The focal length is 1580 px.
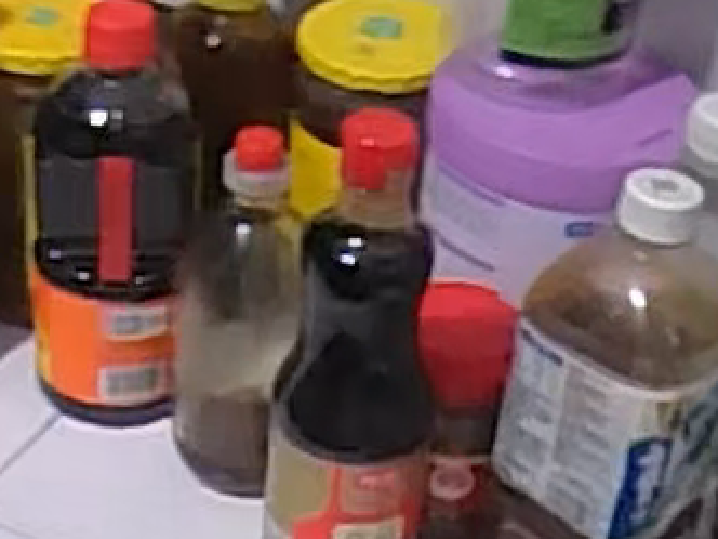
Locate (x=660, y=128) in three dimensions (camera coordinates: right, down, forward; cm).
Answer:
(13.7, -6.4, 72.6)

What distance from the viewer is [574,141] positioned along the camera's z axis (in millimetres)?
717

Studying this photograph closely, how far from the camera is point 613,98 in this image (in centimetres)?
74.8

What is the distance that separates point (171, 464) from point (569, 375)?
24.3cm

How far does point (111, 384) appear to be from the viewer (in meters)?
0.795

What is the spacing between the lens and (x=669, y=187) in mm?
611

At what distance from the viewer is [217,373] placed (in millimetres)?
776

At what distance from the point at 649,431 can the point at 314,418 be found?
0.436 ft

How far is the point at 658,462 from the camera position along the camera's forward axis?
2.078ft

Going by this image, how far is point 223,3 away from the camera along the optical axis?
80.9cm

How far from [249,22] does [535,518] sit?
0.294 meters

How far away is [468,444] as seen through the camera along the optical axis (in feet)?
2.335

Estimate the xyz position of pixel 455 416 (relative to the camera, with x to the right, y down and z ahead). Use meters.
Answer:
(0.043, 0.065, 0.708)

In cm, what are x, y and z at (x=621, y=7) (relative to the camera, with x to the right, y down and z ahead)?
(11.8, -11.8, 71.3)

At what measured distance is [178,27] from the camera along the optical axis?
0.826m
